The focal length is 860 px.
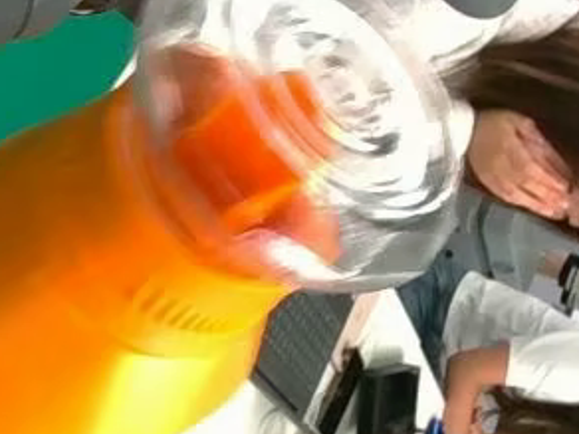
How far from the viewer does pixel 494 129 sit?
1.004 meters

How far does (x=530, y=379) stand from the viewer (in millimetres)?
1859

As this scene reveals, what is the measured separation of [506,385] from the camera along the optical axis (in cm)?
187.4

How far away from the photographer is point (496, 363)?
6.057ft

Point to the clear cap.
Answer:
(308,121)
